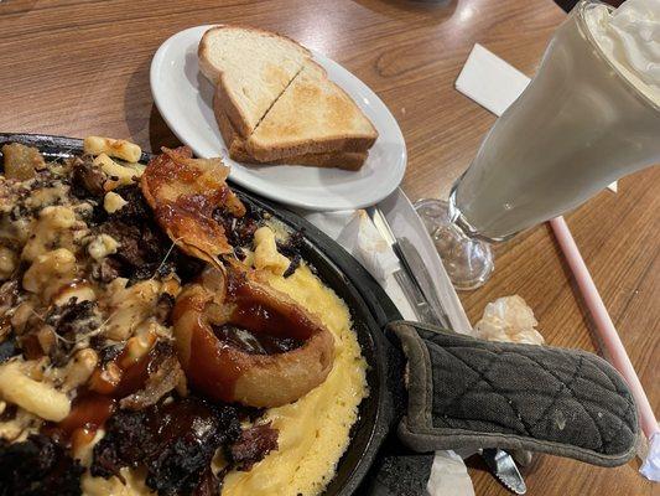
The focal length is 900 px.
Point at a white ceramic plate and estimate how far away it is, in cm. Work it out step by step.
Location: (276, 180)
Endpoints: (152, 83), (398, 185)
Apparent size = sqrt((398 - 152)^2 + (185 - 83)^2) = 266 px
Physical size: about 18.7 cm
Distance from the camera = focal length * physical size / apparent size = 900 * 18.7 / 266 = 63.3 cm
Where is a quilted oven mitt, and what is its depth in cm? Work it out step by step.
Location: (512, 398)
Endpoints: (408, 376), (635, 423)
Apparent size = sqrt((635 - 408)^2 + (423 - 376)^2) = 232 px
Physical size: about 13.2 cm
Distance from the camera = focal length * physical size / apparent size = 900 * 13.2 / 232 = 51.2 cm
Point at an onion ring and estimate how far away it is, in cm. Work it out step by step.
Location: (258, 319)
Endpoints: (175, 304), (325, 380)
Apparent size = sqrt((325 - 175)^2 + (380 - 304)^2) = 168 px
Physical size: about 8.5 cm
Distance from the camera = focal length * physical size / apparent size = 900 * 8.5 / 168 = 45.5 cm
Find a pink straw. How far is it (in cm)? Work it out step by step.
Location: (604, 324)
Endpoints: (557, 217), (654, 433)
Apparent size = sqrt((654 - 557)^2 + (433 - 217)^2) = 237 px
Physical size: about 17.7 cm
Distance from the camera = focal length * physical size / apparent size = 900 * 17.7 / 237 = 67.2 cm
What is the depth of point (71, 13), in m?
0.648
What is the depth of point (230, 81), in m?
0.639
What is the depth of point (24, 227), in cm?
46.6
